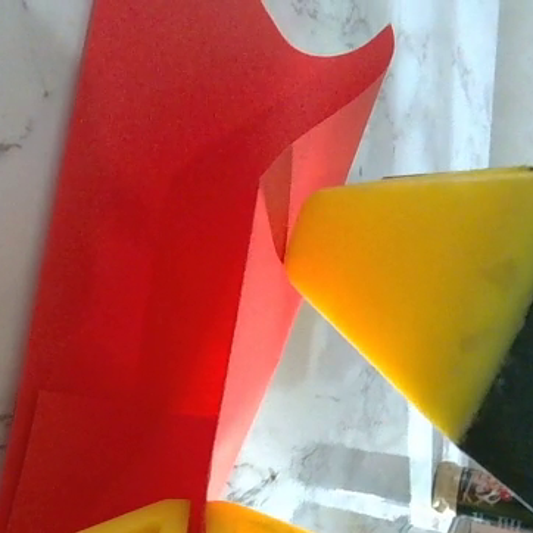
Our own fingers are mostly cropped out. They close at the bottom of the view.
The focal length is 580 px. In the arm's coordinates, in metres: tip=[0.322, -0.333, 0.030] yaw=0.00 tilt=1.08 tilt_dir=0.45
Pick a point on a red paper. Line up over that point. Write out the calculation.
Red paper: pixel (167, 305)
Spot straight below the gripper: (129, 512)
Error right in the picture ~ 0.012 m
Error up in the picture ~ 0.036 m
Picture right, in the arm's axes = (cos(yaw), sin(yaw)) = (cos(0.00), sin(0.00)) = (1.000, 0.000)
Picture up, in the arm's axes = (-sin(yaw), cos(yaw)) = (0.000, 1.000)
Move = error right * picture right + error up * picture up = 0.012 * (1.000, 0.000) + 0.036 * (0.000, 1.000) = (0.012, 0.036) m
New position = tip + move = (0.322, -0.333) + (0.012, 0.036) = (0.334, -0.297) m
Length of the move = sqrt(0.012**2 + 0.036**2) = 0.038 m
Lined up to begin with (within 0.02 m)? 0.038 >= 0.02, so no
